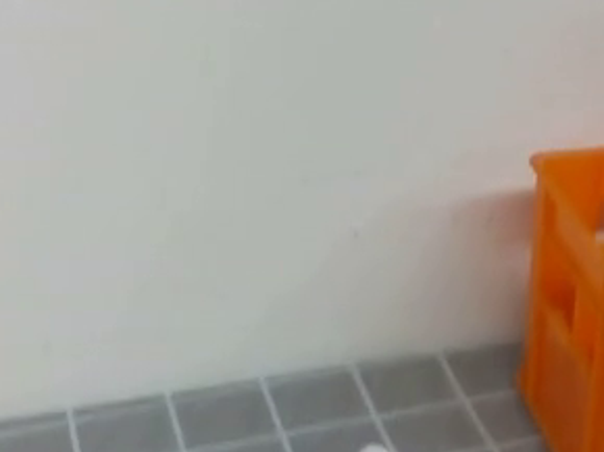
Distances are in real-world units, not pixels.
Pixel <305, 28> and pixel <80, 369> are 21.6 centimetres apart.
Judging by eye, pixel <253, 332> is 67.9 centimetres from the camera.
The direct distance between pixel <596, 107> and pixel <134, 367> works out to 27.9 centimetres.
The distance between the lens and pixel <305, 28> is 60.3 centimetres.
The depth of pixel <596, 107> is 65.3 centimetres.
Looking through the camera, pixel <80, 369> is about 66.9 centimetres away.
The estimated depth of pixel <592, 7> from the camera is 62.5 centimetres.
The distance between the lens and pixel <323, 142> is 63.3 centimetres.
